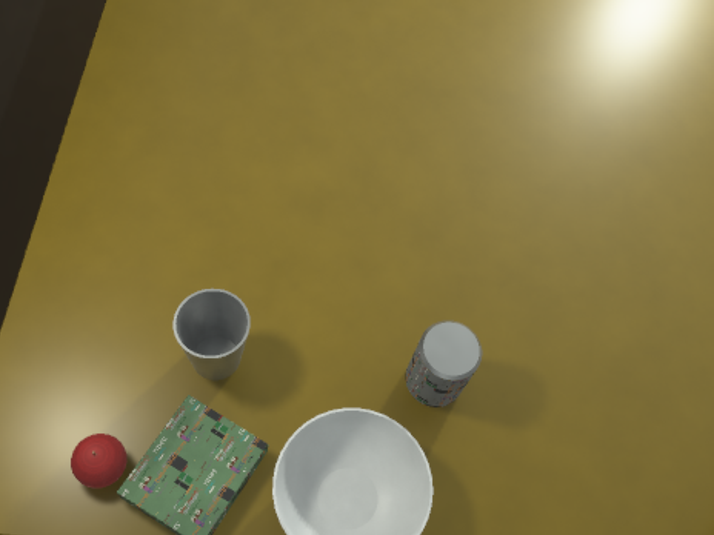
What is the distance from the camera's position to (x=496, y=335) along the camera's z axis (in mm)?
1087

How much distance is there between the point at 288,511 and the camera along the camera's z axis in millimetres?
927

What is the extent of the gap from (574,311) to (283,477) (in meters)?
0.454

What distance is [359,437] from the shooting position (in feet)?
3.214

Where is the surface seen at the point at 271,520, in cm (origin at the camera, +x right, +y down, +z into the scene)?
(-9.8, 29.0, 95.2)

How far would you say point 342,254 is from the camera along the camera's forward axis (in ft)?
3.666

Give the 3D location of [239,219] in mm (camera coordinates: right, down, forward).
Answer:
(-159, -65, 1125)

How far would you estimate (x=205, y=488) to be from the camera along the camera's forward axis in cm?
93.0

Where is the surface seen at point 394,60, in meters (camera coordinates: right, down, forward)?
(0.058, -0.320, 1.280)

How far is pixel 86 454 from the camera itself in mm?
911

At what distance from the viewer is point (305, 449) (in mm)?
961

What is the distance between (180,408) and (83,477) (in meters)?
0.128

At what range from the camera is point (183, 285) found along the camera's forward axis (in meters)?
1.073

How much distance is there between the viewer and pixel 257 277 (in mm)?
1089
